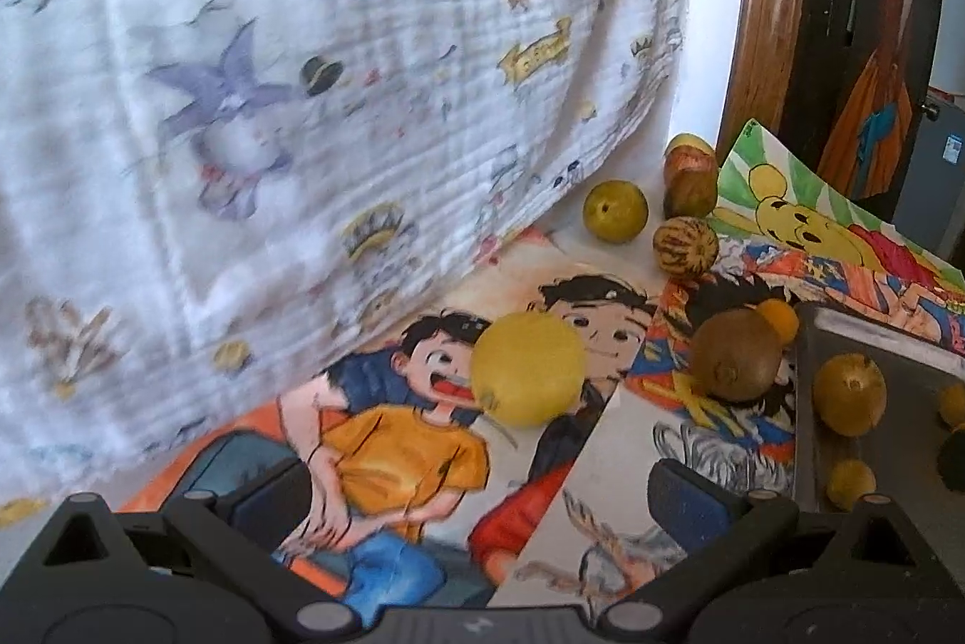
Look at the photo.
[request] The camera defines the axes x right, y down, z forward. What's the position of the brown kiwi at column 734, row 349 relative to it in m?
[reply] 0.143, 0.009, 0.274
